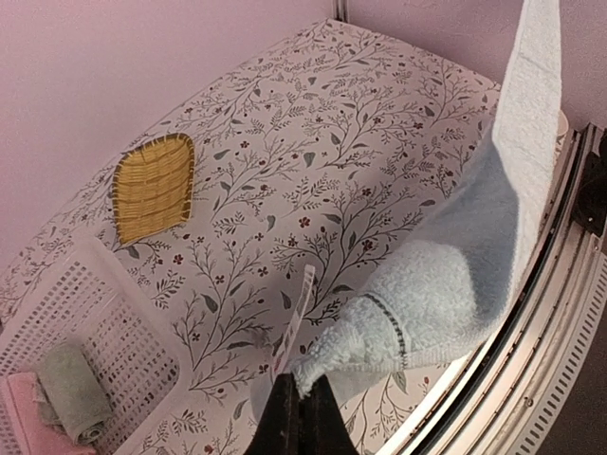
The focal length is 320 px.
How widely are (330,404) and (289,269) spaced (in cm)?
35.9

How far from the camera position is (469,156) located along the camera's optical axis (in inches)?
19.23

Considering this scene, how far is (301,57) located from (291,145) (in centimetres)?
29.8

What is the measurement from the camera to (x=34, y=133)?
0.440 metres

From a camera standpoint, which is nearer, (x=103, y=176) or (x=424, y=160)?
(x=424, y=160)

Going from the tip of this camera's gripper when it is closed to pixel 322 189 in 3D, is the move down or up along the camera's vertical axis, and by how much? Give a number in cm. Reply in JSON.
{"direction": "up", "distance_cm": 10.4}

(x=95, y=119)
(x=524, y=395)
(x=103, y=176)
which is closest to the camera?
(x=524, y=395)

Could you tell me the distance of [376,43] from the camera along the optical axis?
27.50 inches

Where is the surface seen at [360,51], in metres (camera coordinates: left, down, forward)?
(-0.142, -0.405, 0.682)

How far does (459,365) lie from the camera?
338mm

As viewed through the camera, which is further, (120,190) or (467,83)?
(467,83)

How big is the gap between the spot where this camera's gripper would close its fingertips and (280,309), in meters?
0.318

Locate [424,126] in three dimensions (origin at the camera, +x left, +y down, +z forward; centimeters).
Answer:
(-22.2, -17.3, 53.5)

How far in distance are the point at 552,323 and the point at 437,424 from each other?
20.8 cm

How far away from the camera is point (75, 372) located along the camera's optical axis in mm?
338

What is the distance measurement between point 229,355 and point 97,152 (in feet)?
1.630

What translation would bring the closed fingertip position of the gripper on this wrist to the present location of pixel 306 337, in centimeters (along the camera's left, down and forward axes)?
(-0.7, 9.0, 28.8)

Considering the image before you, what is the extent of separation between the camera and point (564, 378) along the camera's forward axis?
0.291 m

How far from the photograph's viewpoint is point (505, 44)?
1.764 ft

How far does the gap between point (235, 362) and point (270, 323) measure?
0.223ft

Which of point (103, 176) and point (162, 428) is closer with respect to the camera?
point (162, 428)

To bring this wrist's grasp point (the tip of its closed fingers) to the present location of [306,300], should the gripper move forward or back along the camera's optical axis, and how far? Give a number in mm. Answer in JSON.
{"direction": "forward", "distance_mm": 309}

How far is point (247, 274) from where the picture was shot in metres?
0.436

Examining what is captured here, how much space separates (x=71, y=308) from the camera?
38.5 centimetres

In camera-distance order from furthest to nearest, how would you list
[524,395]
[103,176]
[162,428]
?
[103,176] > [162,428] > [524,395]

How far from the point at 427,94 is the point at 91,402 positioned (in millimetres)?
768

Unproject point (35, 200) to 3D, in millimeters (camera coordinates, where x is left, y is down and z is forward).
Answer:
(539, -46, 504)
